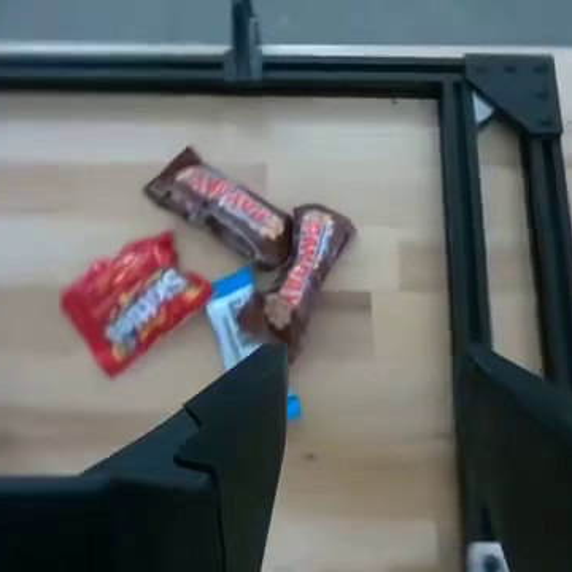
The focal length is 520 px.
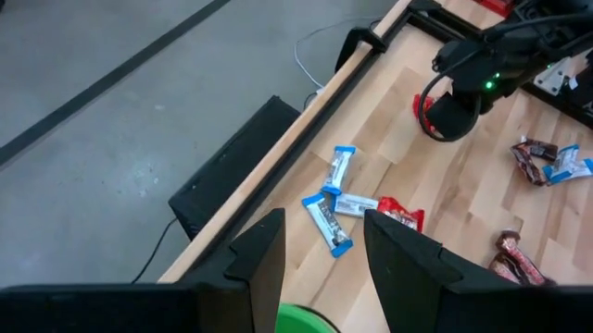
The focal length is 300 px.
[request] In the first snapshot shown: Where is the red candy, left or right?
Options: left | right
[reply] left
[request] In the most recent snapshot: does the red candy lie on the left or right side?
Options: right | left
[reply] right
